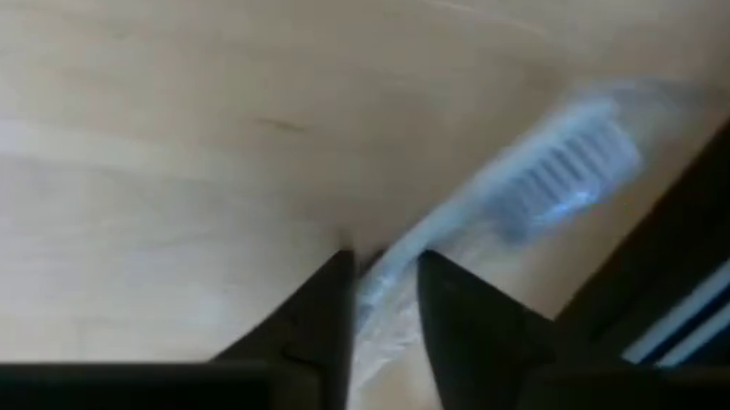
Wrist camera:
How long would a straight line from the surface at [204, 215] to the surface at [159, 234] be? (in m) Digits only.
0.013
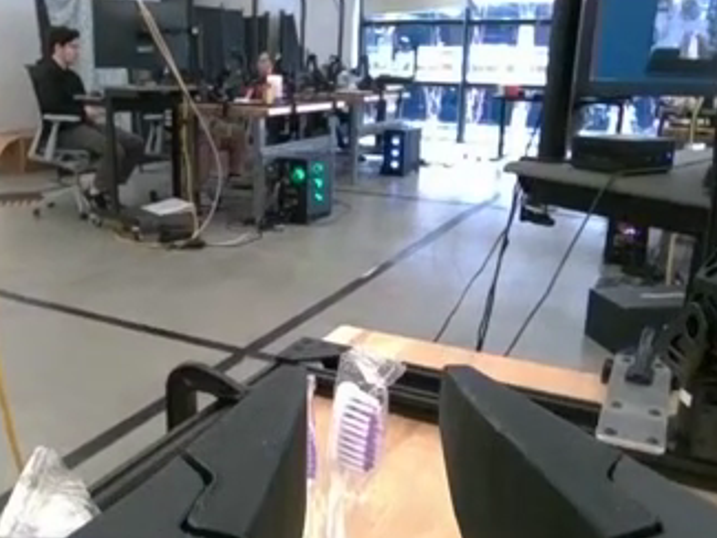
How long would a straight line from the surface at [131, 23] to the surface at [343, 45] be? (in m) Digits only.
1.973
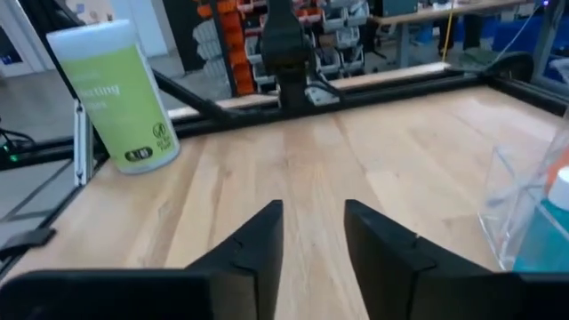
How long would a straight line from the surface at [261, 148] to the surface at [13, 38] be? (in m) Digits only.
5.924
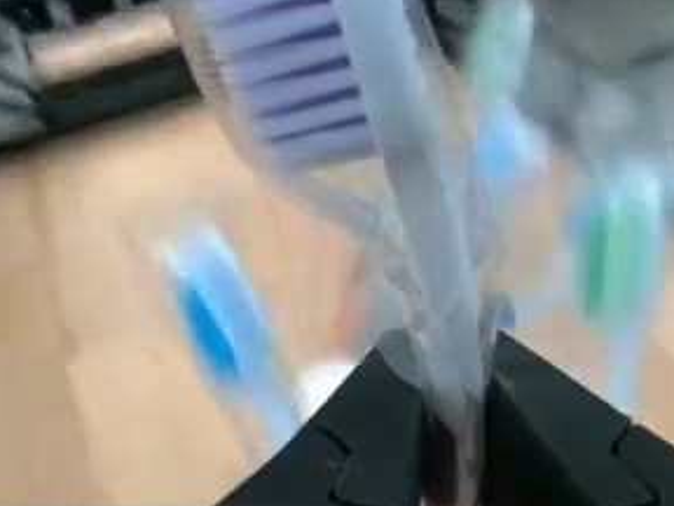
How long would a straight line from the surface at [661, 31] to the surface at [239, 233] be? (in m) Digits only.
2.272
